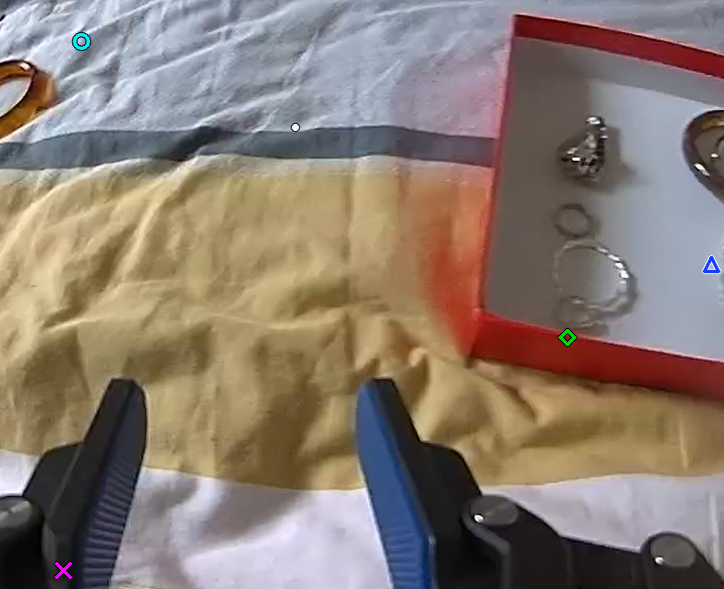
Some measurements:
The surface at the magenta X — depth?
About 6.8 centimeters
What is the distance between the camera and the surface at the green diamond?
About 23.4 centimeters
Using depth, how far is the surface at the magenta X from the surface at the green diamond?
About 20.5 centimeters
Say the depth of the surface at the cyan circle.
About 40.2 centimeters
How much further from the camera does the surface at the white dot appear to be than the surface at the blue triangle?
About 5.6 centimeters
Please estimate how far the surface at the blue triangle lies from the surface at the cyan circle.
About 44.4 centimeters
